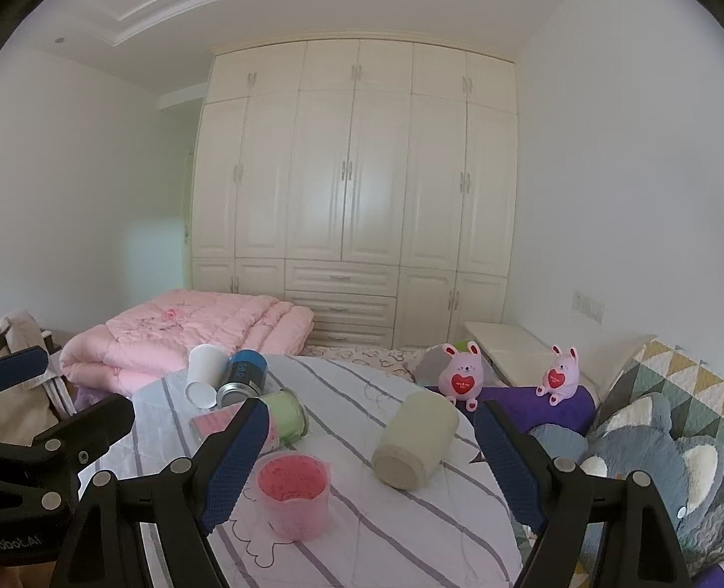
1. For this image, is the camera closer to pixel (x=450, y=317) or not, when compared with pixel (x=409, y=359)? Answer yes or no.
no
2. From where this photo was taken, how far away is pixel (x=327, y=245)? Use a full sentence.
Relative to the camera, pixel (x=327, y=245) sits at a depth of 2.1 m.
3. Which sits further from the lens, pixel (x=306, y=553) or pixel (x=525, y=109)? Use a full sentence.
Of pixel (x=525, y=109) and pixel (x=306, y=553), the more distant from the viewpoint is pixel (x=525, y=109).
